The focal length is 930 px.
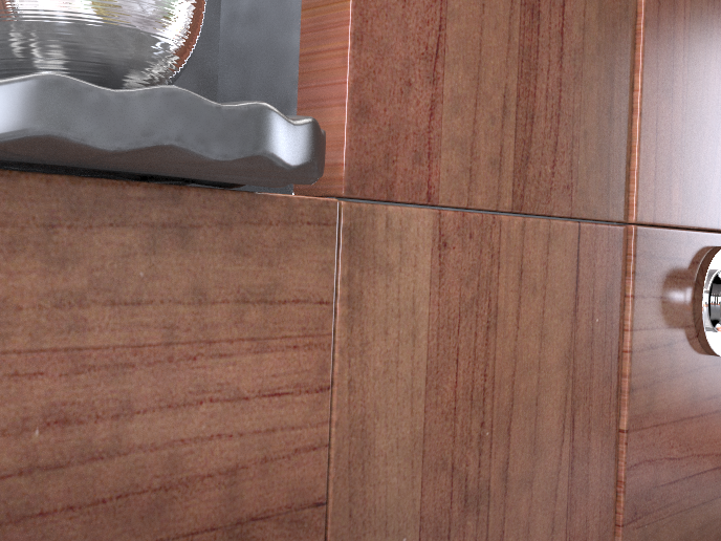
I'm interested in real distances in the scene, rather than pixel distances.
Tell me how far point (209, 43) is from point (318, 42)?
3.6 inches

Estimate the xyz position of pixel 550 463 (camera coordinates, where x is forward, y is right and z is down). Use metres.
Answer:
(0.66, 0.13, 0.14)

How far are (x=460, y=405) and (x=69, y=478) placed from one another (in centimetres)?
27

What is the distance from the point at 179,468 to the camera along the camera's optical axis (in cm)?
43

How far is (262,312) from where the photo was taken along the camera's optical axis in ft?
1.52

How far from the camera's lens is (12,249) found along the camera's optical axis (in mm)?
365

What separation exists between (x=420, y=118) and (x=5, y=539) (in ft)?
1.04

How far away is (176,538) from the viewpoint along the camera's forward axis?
43 centimetres

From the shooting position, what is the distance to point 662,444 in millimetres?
778

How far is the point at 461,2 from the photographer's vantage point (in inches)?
22.3

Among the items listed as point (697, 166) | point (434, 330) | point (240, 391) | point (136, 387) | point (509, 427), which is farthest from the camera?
point (697, 166)

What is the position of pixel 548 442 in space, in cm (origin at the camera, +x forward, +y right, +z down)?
(66, 13, 12)

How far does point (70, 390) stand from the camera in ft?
1.27

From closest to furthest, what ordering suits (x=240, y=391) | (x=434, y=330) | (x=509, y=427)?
(x=240, y=391), (x=434, y=330), (x=509, y=427)

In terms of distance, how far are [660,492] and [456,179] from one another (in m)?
0.37

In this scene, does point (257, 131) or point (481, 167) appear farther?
point (481, 167)

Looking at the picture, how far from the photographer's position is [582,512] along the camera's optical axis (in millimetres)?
698

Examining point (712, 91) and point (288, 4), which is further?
point (712, 91)

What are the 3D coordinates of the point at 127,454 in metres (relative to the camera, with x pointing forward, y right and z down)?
(0.41, -0.10, 0.08)

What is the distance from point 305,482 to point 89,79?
0.25 m

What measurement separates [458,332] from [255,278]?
6.7 inches

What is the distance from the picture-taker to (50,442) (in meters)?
0.38
